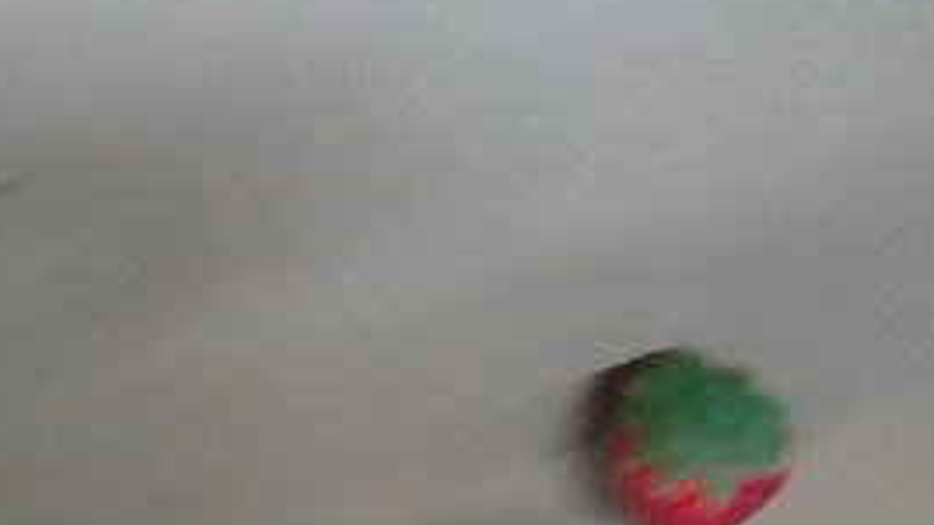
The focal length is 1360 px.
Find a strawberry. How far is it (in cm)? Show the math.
Pixel: (697, 439)
Opposite edges: (606, 448), (785, 448)
Size in pixels = 785 - 606 = 179 px
True size ≈ 3.0 cm
Distance = focal length * true size / size in pixels = 1360 * 3.0 / 179 = 22.8 cm
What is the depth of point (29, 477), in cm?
23.3
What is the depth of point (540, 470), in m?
0.248
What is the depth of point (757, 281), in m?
0.249
